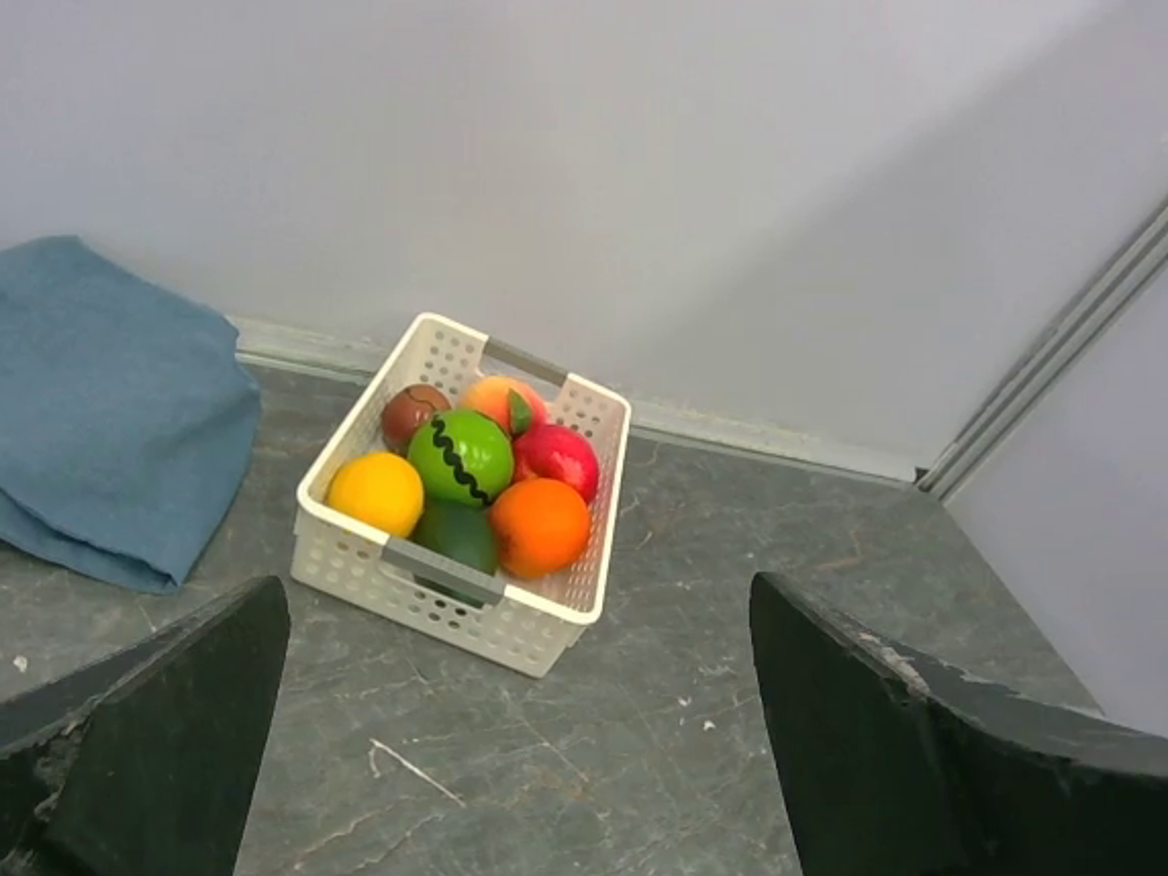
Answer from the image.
Tell me how far into the scene the white basket at column 454, row 613 sits, measured from the camera.
A: 12.5 cm
B: 25.8 cm
C: 110.7 cm
D: 53.5 cm
D
distance from camera to the folded blue cloth at column 45, row 409?
A: 92.4 cm
B: 53.0 cm
B
Distance of the food at column 464, row 480 relative to the white basket at column 454, row 613?
A: 11.1 cm
B: 6.1 cm
A
How wide does the hand have to open to take the food at column 464, row 480?
A: 2.0 cm
B: 3.9 cm
C: 7.3 cm
D: 13.9 cm
C
